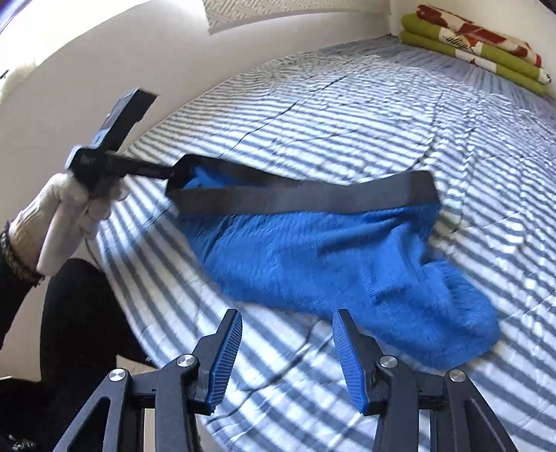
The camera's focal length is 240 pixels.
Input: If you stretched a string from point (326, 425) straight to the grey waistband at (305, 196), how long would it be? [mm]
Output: 200 mm
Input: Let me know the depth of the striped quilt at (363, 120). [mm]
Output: 357 mm
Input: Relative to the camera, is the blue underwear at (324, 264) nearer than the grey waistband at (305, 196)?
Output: Yes
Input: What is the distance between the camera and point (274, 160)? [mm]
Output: 336 mm
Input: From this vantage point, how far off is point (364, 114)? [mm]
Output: 371 mm
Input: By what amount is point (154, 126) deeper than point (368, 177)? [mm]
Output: 358 mm
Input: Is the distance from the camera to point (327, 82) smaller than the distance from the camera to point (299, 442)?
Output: No
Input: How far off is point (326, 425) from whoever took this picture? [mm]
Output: 124 mm
